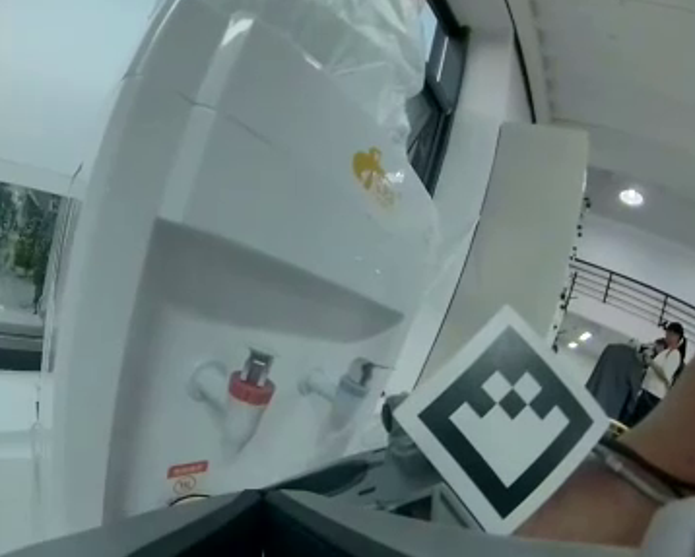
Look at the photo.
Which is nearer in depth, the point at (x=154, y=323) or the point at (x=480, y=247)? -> The point at (x=154, y=323)
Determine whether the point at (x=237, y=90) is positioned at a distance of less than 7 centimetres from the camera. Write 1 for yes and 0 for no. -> 0
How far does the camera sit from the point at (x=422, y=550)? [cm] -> Approx. 5.1 centimetres
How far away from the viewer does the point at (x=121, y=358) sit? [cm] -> Approx. 9.3 centimetres
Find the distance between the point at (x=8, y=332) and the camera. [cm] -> Approx. 37.8 centimetres
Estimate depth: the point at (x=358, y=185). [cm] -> Approx. 18.3 centimetres
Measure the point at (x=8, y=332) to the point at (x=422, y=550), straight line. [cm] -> Approx. 84.2 centimetres
